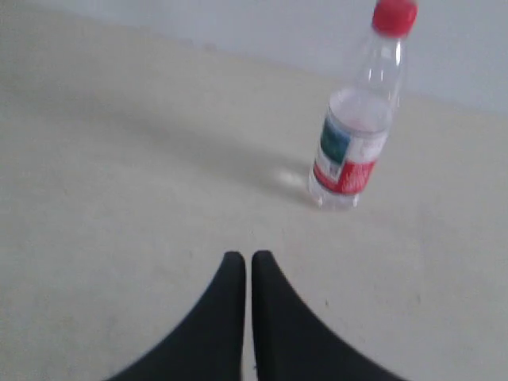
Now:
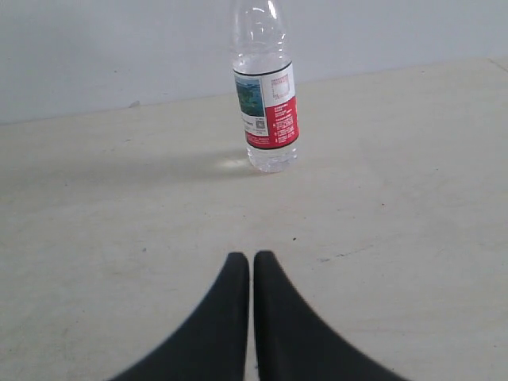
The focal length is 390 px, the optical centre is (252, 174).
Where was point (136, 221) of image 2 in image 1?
[188, 215]
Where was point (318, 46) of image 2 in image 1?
[419, 68]
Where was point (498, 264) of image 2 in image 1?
out of view
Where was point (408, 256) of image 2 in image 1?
[422, 359]
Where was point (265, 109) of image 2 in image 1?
[345, 160]
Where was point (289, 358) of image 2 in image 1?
on the gripper
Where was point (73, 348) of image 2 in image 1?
[114, 337]
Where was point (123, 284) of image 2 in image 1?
[166, 285]
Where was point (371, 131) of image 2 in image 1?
[436, 192]
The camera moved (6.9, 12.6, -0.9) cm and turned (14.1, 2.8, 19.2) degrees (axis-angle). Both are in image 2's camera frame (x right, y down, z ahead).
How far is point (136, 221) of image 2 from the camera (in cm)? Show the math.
In image 1: (188, 215)
Lens distortion: small
Without the rotation = (188, 215) rotated by (-14.1, -2.8, -19.2) degrees = (199, 340)
Disparity in y = 340 - 221 = 119 px
Pixels from centre = 340 - 174 = 166 px
Depth = (focal length * move down - pixels from centre * move ahead) / disparity = (390 * 12.6 - 166 * (-0.9)) / 119 = (4914 - (-149.4)) / 119 = 5063.4 / 119 = 42.5 cm
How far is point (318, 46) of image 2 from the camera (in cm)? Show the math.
In image 1: (419, 68)
Lens distortion: small
Without the rotation = (419, 68) rotated by (-14.1, -2.8, -19.2) degrees = (364, 124)
Disparity in y = 124 - 46 = 78 px
Pixels from centre = 124 - 174 = -50 px
Depth = (focal length * move down - pixels from centre * move ahead) / disparity = (390 * 12.6 - (-50) * (-0.9)) / 78 = (4914 - 45) / 78 = 4869 / 78 = 62.4 cm
